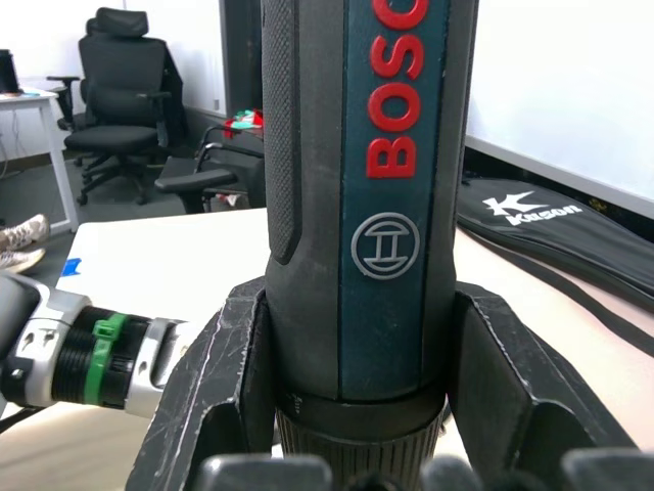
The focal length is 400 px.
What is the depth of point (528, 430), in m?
0.058
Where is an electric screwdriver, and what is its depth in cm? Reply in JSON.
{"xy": [366, 77], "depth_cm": 6.0}
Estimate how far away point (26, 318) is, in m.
0.227
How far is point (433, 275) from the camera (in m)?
0.071
